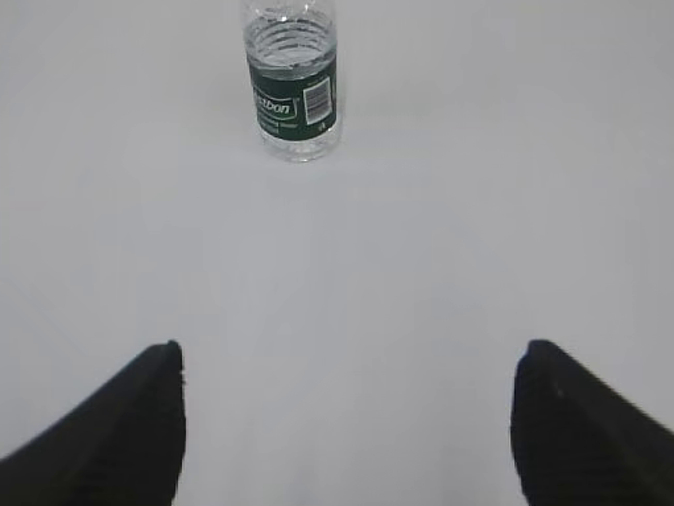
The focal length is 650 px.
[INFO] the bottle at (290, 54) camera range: 38.8 cm.
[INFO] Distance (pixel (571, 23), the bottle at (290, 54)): 28.9 cm.
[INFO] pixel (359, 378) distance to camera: 36.5 cm.
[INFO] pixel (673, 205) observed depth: 42.8 cm.
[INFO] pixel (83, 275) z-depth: 41.1 cm.
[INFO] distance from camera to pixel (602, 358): 36.7 cm.
